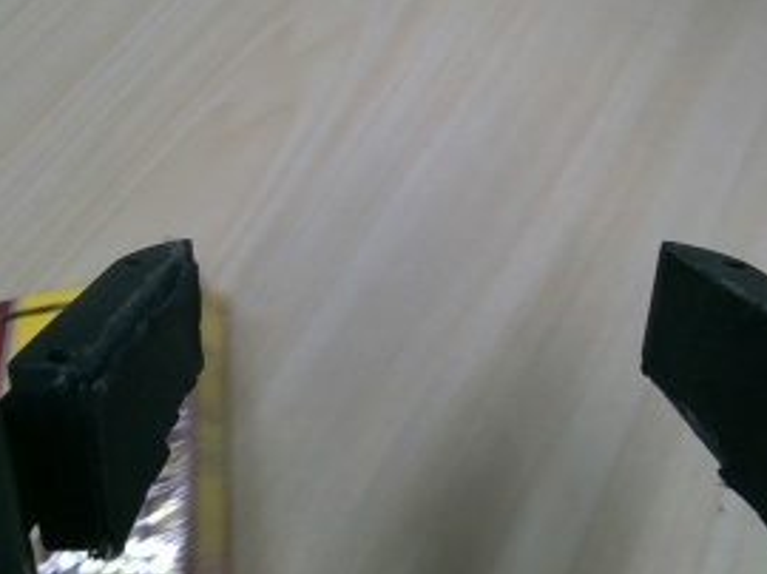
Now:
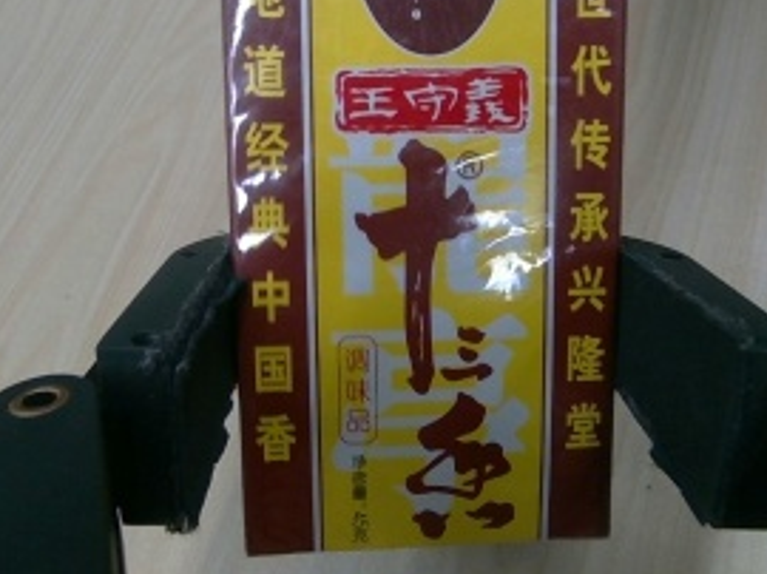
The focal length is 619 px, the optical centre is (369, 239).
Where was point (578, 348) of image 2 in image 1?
out of view
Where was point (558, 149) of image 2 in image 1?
out of view
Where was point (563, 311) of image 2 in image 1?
out of view
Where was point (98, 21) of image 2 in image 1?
out of view
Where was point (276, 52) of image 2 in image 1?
out of view
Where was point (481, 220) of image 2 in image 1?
out of view
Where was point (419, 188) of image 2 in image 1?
out of view
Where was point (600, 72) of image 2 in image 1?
out of view
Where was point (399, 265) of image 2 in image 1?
out of view
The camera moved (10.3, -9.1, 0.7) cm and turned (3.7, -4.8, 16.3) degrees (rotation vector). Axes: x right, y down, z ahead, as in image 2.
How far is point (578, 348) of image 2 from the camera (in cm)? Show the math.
Same point in image 1: out of view, so can't triangulate
Depth ≈ 8.6 cm
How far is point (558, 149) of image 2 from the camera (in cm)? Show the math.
Same point in image 1: out of view, so can't triangulate
Depth ≈ 8.4 cm
